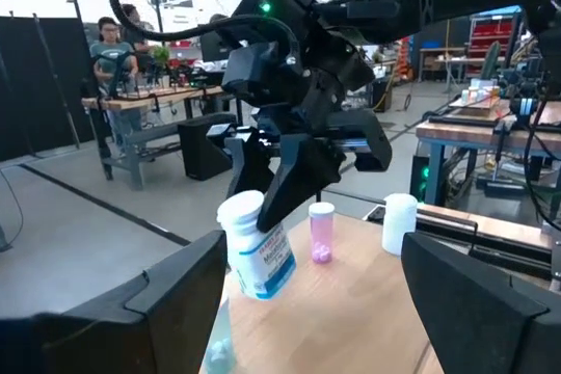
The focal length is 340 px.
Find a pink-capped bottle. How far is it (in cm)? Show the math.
Pixel: (322, 209)
Endpoints: (321, 203), (321, 263)
Span in pixels = 263 − 203 = 60 px
True span ≈ 6.5 cm
Distance = focal length × true span ÷ span in pixels = 340 × 6.5 ÷ 60 = 36.8 cm
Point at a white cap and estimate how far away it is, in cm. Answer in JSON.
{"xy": [239, 209], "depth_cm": 26.7}
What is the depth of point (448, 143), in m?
1.58
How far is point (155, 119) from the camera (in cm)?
384.7
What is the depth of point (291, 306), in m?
0.30
